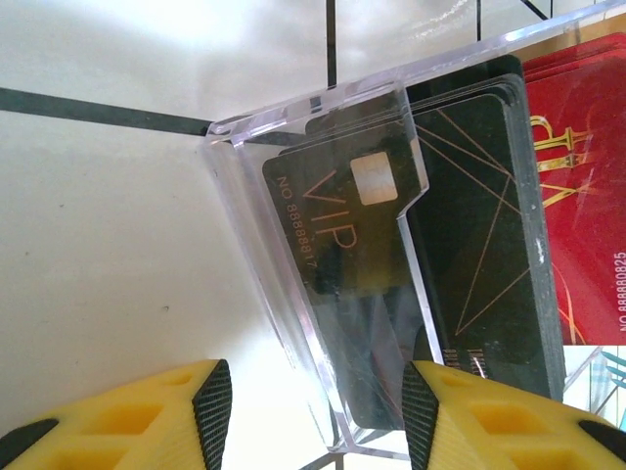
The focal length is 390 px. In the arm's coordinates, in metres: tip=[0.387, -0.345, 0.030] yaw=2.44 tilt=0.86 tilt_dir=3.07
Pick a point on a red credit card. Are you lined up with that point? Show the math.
Red credit card: pixel (585, 286)
Going straight down, the gripper lands at: (268, 359)
Offset right in the image ≈ 0.068 m
Offset up in the image ≈ 0.020 m
Image right, in the arm's axes = (cos(yaw), sin(yaw)) = (cos(2.44), sin(2.44)) = (-0.764, 0.645)
Image up, in the arm's axes = (-sin(yaw), cos(yaw)) = (-0.645, -0.764)
Move = offset right * image right + offset up * image up = 0.068 * (-0.764, 0.645) + 0.020 * (-0.645, -0.764) = (-0.065, 0.029) m
Goal = tip + move = (0.387, -0.345) + (-0.065, 0.029) = (0.322, -0.316) m
Length of the move = sqrt((-0.065)^2 + 0.029^2) = 0.071 m
Lined up (within 0.02 m)? 0.071 >= 0.02, so no
